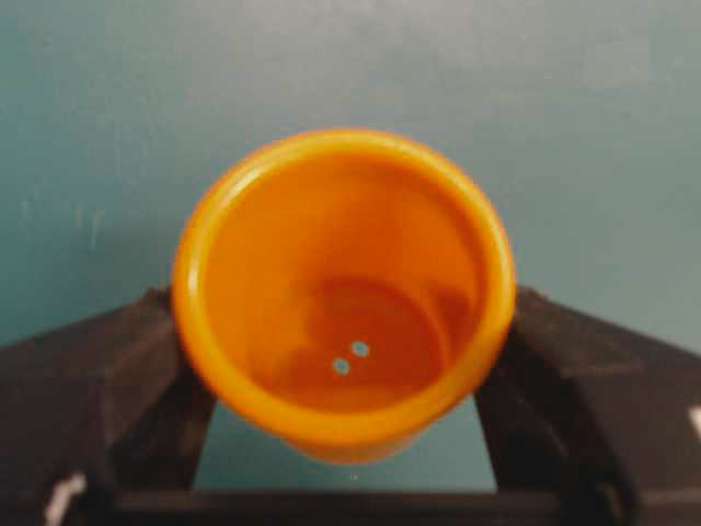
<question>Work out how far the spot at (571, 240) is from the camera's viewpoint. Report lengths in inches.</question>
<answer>About 8.5 inches.</answer>
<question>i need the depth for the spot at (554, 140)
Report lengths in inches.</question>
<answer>About 9.0 inches from the camera.</answer>
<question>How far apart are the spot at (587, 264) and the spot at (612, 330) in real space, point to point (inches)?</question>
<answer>I get 4.7 inches.</answer>
